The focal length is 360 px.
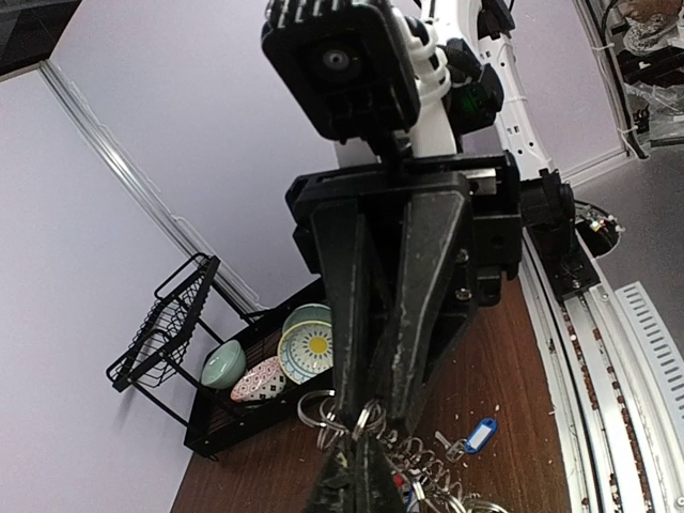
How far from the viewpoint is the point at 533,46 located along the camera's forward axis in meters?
0.49

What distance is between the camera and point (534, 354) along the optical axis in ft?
1.34

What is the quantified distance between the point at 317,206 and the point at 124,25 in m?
0.81

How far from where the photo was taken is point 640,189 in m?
0.46

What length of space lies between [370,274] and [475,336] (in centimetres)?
41.9

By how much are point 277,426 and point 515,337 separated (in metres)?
0.42

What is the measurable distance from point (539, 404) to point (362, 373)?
35.0 cm

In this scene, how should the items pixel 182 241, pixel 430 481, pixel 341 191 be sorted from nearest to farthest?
pixel 341 191 < pixel 430 481 < pixel 182 241

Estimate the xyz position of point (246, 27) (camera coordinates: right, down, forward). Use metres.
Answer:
(-0.199, -0.448, 0.551)

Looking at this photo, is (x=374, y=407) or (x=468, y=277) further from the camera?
(x=468, y=277)

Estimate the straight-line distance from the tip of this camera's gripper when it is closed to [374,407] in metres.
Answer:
0.01

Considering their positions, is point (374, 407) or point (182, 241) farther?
point (182, 241)

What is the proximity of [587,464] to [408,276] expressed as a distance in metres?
0.33

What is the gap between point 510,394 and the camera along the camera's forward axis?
0.39 metres

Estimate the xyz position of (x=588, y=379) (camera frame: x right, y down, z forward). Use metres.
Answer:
(0.268, 0.129, 0.336)

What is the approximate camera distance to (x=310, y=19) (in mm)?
74

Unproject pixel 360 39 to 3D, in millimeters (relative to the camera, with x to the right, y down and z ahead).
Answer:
(2, -58, 79)

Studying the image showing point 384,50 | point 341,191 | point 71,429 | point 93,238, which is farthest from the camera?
point 93,238

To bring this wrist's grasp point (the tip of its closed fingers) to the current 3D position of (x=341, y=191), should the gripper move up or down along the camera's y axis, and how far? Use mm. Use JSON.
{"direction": "up", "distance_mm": 81}

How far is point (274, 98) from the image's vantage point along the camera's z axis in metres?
0.64

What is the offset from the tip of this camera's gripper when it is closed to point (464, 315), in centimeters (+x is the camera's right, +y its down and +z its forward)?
(4.6, -3.2, 5.1)

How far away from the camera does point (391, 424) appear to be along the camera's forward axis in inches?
3.72

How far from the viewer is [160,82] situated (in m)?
0.64

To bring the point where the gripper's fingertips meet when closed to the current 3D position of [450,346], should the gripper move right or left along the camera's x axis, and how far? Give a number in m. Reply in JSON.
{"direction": "right", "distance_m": 0.038}

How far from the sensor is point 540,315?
17.57 inches

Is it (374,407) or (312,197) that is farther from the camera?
(312,197)

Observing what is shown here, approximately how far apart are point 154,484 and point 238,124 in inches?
29.91
